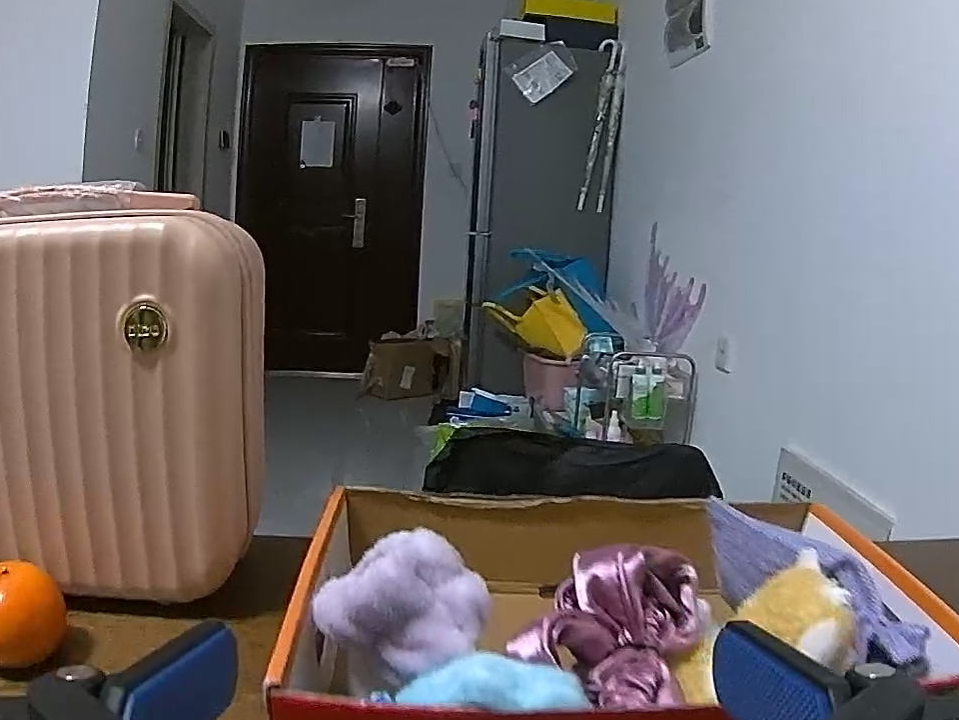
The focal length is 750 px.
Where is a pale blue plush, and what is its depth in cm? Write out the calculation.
Position in the image: (482, 688)
Opposite edges: (418, 676), (582, 688)
Apparent span = √((582 - 418)² + (688 - 676)²) = 164 px
Actual span ≈ 6.1 cm
Depth = focal length × actual span / apparent span = 750 × 6.1 / 164 = 27.9 cm
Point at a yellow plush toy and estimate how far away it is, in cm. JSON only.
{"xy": [792, 611], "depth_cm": 29.1}
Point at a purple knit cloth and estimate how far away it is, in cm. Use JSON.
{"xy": [757, 551], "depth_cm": 34.5}
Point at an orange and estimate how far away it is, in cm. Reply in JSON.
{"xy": [13, 613], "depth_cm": 32.9}
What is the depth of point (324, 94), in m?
4.225
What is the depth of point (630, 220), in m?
2.622
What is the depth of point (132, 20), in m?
2.386
